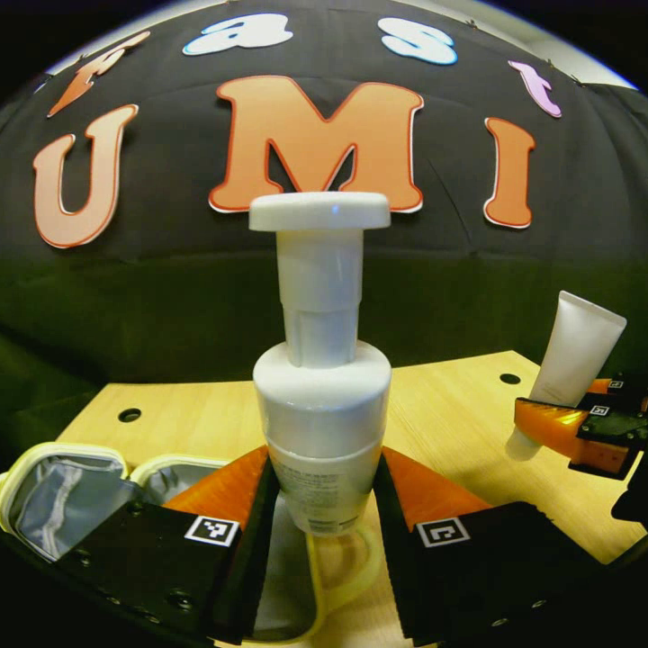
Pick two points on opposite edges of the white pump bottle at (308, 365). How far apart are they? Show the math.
Real size: about 4.6 cm
Opposite edges: (254, 366), (389, 365)
Apparent size = sqrt((389 - 254)^2 + (366 - 365)^2) = 135 px
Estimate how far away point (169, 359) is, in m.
0.57
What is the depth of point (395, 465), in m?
0.12
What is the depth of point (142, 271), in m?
0.46
